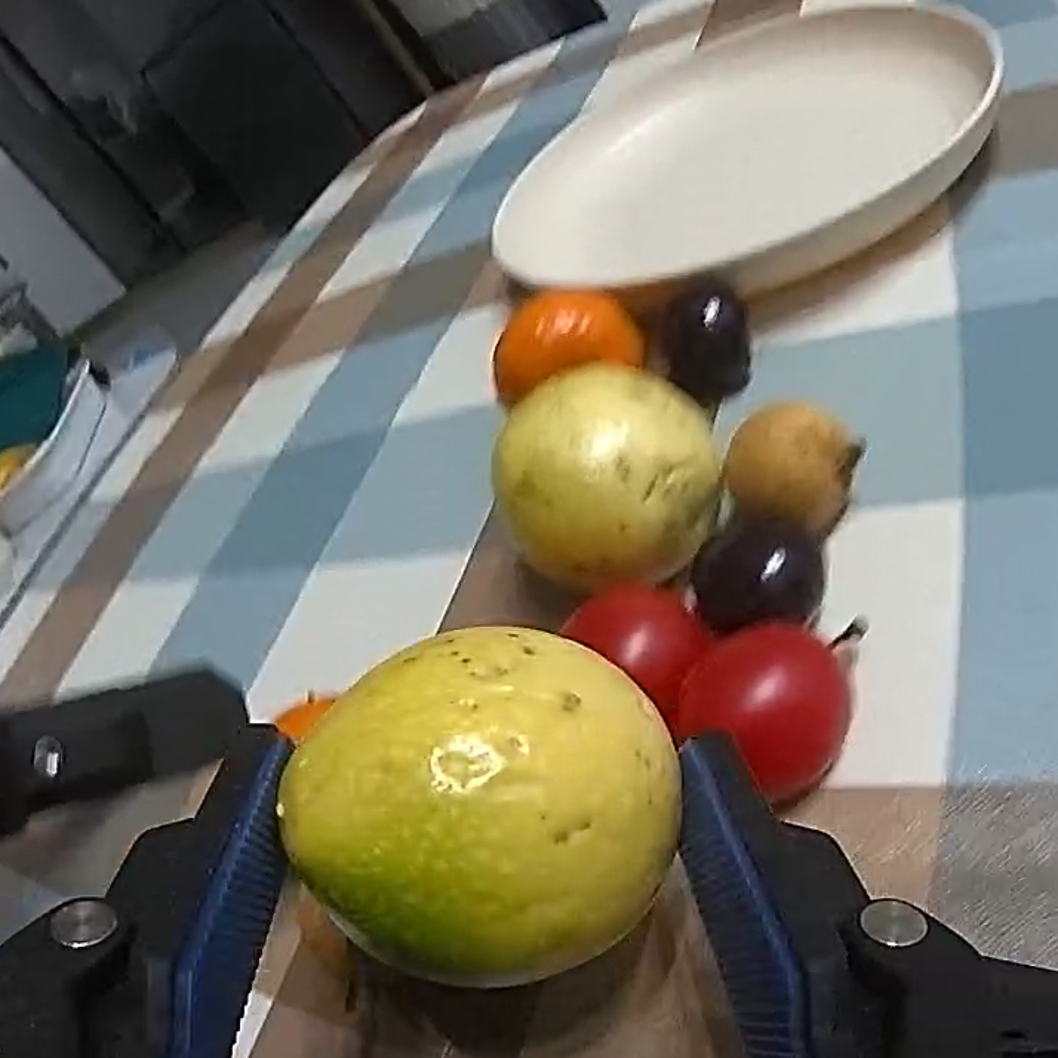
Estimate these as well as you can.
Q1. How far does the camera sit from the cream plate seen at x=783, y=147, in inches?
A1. 12.0 inches

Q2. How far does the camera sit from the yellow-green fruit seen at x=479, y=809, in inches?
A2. 4.0 inches

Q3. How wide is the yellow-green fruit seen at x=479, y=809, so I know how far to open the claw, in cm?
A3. 4.8 centimetres

